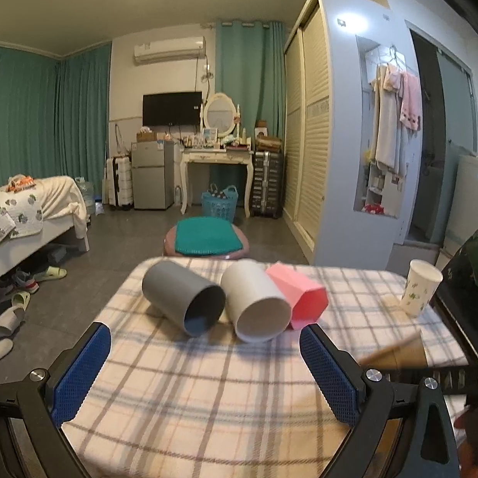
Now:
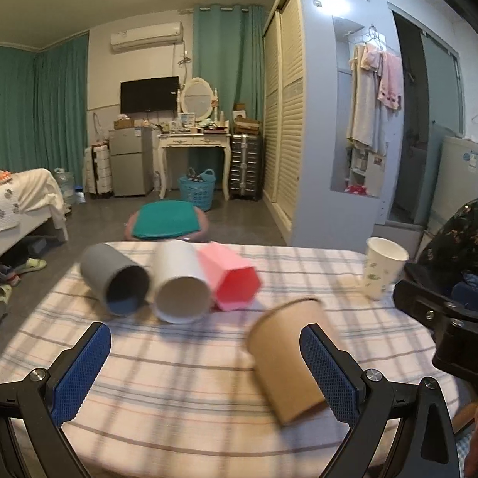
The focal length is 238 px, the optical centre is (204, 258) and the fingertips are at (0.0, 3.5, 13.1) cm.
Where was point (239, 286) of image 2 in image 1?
[309, 306]
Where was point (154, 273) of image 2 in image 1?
[228, 293]
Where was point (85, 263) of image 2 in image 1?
[149, 280]
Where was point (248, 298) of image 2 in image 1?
[316, 317]
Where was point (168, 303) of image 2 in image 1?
[251, 323]
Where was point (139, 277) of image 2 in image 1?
[215, 297]
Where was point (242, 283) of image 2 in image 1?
[312, 303]
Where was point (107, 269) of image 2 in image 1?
[183, 288]
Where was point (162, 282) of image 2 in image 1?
[249, 302]
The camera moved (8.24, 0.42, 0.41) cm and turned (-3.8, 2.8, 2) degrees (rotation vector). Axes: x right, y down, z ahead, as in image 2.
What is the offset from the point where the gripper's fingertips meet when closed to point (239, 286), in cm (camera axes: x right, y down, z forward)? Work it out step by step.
Match in image 1: (309, 306)
Lens distortion: too large to triangulate
Depth by eye: about 28.9 cm
Right of the camera = (x - centre x) * depth / focal length = (239 - 204) * 28.9 / 238 = 4.2 cm
Down from the camera = (y - centre y) * depth / focal length = (286 - 258) * 28.9 / 238 = 3.4 cm
From the fingertips = (right, down, depth) - fingertips = (4.2, 3.4, 28.9) - (0.0, 3.5, 13.1) = (4.2, -0.1, 15.8) cm
Between the fingers? no
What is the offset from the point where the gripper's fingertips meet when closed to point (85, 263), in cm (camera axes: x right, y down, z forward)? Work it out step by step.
Match in image 1: (149, 280)
Lens distortion: too large to triangulate
Depth by eye: about 29.7 cm
Right of the camera: about -16.3 cm
Down from the camera: about 0.6 cm
From the fingertips = (right, down, depth) - fingertips = (-16.3, 0.6, 29.7) - (0.0, 3.5, 13.1) = (-16.3, -2.9, 16.6) cm
Between the fingers? no
